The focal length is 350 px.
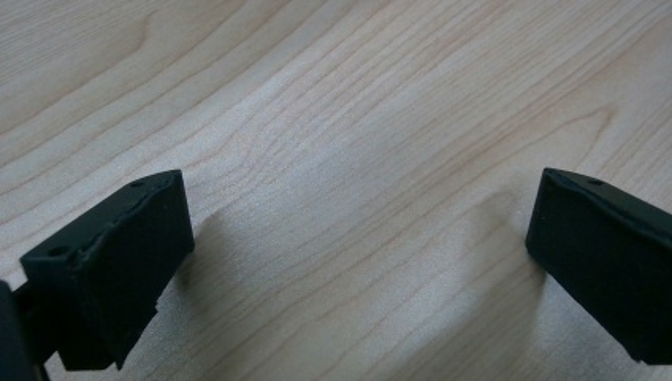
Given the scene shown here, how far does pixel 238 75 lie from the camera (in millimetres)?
118

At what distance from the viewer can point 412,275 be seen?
93 millimetres

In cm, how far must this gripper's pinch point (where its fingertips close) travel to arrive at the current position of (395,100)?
3.4

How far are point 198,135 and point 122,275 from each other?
0.057 metres

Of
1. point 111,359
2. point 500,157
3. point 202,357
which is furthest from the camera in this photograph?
point 500,157

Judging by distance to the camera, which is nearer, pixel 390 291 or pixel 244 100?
pixel 390 291

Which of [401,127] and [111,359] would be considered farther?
[401,127]

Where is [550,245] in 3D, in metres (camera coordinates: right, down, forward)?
(0.049, 0.012, 0.079)

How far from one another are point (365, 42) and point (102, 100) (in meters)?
0.092

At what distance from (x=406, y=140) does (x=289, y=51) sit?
0.174 ft

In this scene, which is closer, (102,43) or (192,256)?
(192,256)

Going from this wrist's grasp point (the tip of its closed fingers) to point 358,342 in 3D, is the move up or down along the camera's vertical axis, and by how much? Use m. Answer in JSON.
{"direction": "down", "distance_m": 0.036}

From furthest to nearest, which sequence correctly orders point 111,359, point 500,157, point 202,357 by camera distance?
1. point 500,157
2. point 202,357
3. point 111,359

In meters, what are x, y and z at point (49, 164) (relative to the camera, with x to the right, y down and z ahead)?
(-0.088, -0.008, 0.105)

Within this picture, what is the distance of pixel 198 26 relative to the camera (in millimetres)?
126

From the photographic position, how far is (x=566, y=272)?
0.075 metres

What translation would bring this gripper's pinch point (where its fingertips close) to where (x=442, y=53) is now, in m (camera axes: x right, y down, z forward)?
(0.028, -0.051, 0.011)

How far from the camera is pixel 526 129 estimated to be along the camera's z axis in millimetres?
111

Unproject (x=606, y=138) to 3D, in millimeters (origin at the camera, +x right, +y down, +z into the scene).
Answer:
(88, -17, 111)

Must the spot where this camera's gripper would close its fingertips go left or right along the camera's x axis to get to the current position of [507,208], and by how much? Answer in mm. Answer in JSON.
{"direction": "right", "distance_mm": 41}

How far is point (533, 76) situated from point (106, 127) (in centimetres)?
14.4

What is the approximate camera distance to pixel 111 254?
6.0 cm

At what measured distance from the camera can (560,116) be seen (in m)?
0.113

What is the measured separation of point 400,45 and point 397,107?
2.7 centimetres

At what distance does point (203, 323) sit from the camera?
0.290 ft

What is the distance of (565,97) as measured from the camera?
116mm

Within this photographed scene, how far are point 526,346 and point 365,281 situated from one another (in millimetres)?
44
